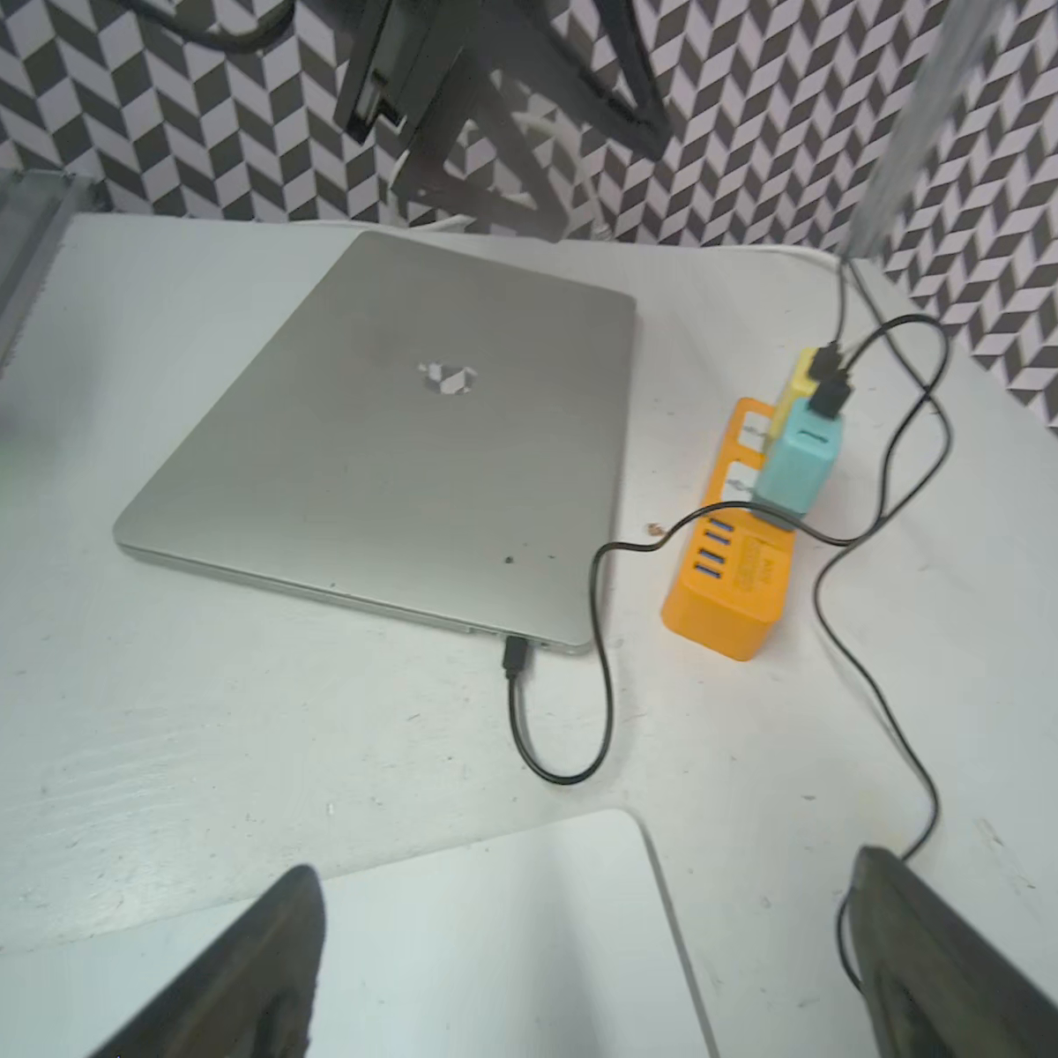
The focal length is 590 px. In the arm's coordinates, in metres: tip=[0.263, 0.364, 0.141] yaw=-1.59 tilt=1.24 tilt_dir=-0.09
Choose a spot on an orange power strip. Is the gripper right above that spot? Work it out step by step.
Orange power strip: at (726, 597)
Going straight down, the gripper lands at: (473, 1021)
Offset right in the picture ≈ 0.100 m
Offset up in the picture ≈ 0.145 m
Picture right, in the arm's axes = (cos(yaw), sin(yaw)) = (cos(-1.59), sin(-1.59)) = (-0.019, -1.000)
Picture up, in the arm's axes = (-sin(yaw), cos(yaw)) = (1.000, -0.019)
Move = offset right * picture right + offset up * picture up = 0.100 * (-0.019, -1.000) + 0.145 * (1.000, -0.019) = (0.143, -0.103) m
Goal = tip + move = (0.263, 0.364) + (0.143, -0.103) = (0.406, 0.261) m
Length of the move = sqrt(0.143^2 + (-0.103)^2) = 0.176 m
Lined up (within 0.02 m)? 0.176 >= 0.02, so no
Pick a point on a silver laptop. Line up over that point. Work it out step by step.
Silver laptop: at (397, 472)
Going straight down, the gripper lands at: (473, 1021)
Offset right in the picture ≈ -0.060 m
Offset up in the picture ≈ 0.218 m
Picture right, in the arm's axes = (cos(yaw), sin(yaw)) = (cos(-1.59), sin(-1.59)) = (-0.019, -1.000)
Picture up, in the arm's axes = (-sin(yaw), cos(yaw)) = (1.000, -0.019)
Move = offset right * picture right + offset up * picture up = -0.060 * (-0.019, -1.000) + 0.218 * (1.000, -0.019) = (0.219, 0.056) m
Goal = tip + move = (0.263, 0.364) + (0.219, 0.056) = (0.482, 0.420) m
Length of the move = sqrt(0.219^2 + 0.056^2) = 0.226 m
Lined up to begin with (within 0.02 m)? 0.226 >= 0.02, so no
